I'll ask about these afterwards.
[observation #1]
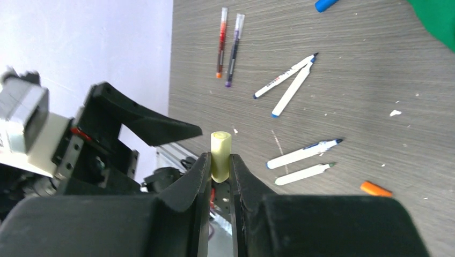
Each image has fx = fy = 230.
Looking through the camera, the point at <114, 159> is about 24.8 cm away.
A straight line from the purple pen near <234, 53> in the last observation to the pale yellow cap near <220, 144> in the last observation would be 36.0 cm long.
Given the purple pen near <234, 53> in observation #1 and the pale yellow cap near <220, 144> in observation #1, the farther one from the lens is the purple pen.
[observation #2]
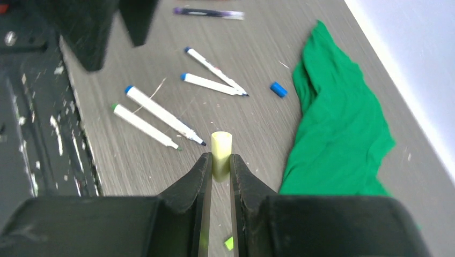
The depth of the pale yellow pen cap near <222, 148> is 13.6 cm.
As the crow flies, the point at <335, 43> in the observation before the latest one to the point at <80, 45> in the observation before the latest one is 59.7 cm.
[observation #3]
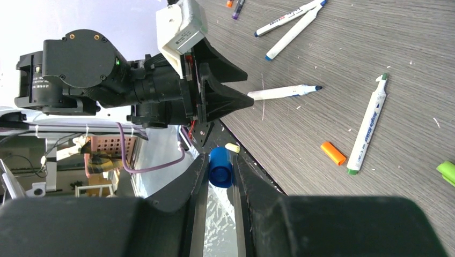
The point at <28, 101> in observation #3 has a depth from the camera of 27.0 cm.
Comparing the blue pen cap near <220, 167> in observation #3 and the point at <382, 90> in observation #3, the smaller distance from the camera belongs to the blue pen cap near <220, 167> in observation #3.
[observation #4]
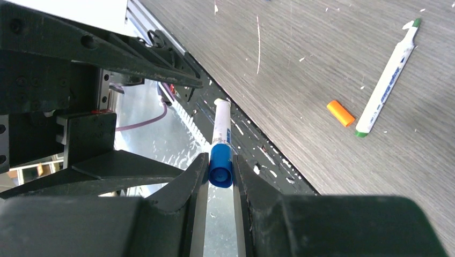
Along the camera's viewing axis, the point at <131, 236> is 3.2 cm out.
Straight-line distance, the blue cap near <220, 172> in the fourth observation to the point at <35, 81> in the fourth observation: 12.5 cm.
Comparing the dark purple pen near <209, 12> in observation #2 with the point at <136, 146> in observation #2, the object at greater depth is the dark purple pen near <209, 12> in observation #2.
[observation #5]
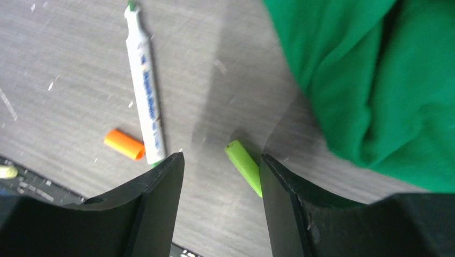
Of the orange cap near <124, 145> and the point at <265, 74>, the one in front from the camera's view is the point at <265, 74>.
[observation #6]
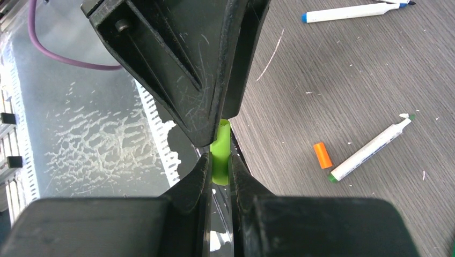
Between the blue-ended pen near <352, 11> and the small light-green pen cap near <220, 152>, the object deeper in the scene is the blue-ended pen.
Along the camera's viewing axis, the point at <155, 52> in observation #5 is 14.6 cm out.
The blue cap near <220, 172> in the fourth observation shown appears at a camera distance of 13.5 cm.
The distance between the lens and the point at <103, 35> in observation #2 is 14.9 cm.
